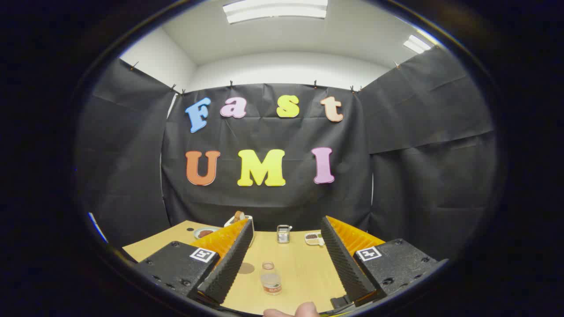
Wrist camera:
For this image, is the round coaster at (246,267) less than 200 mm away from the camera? No
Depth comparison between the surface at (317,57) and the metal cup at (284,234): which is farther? The surface at (317,57) is the farther one.
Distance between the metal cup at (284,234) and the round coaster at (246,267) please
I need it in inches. They're about 13.4 in apart.
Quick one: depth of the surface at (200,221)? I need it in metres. 0.933 m or so.
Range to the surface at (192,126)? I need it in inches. Somewhere near 42.4 in.
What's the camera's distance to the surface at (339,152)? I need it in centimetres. About 105.9 cm.
